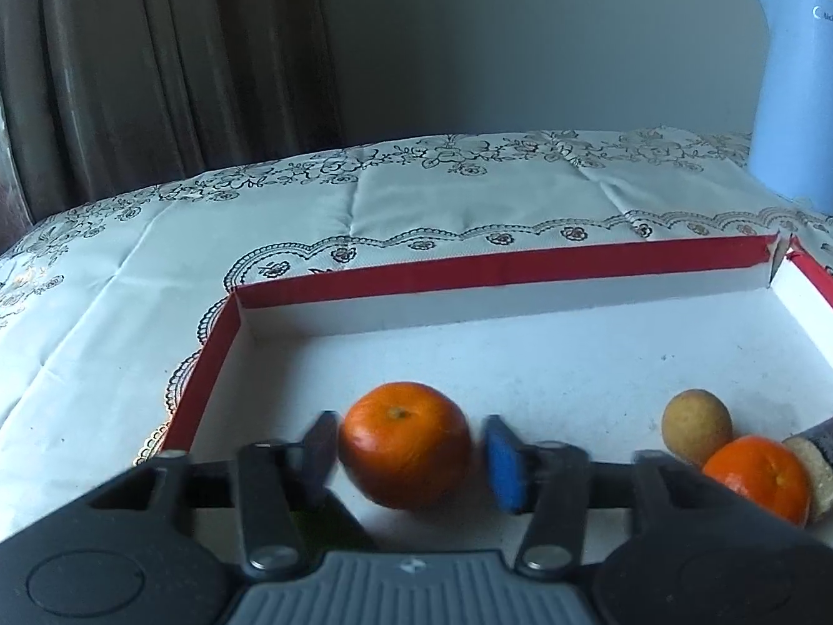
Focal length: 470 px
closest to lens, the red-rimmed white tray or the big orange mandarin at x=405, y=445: big orange mandarin
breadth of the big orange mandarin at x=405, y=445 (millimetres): 41
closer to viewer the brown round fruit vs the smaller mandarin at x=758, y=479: smaller mandarin
